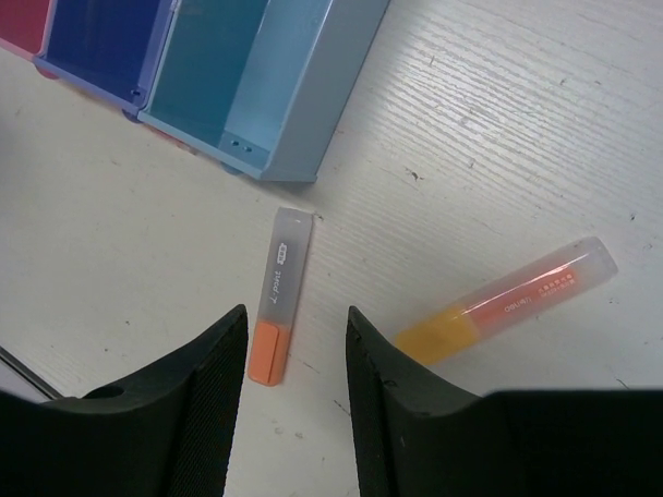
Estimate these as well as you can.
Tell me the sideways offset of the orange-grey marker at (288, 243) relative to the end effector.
For the orange-grey marker at (288, 243): 0.4 in to the left.
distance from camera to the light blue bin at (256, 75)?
Roughly 10.2 in.
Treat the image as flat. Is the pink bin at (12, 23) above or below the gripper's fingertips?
The pink bin at (12, 23) appears above the gripper's fingertips in the image.
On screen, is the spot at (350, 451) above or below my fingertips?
The spot at (350, 451) appears below the fingertips in the picture.
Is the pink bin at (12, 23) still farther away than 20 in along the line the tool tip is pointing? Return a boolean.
false
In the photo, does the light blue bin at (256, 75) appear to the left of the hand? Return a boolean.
true
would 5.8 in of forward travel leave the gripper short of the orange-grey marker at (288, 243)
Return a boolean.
false
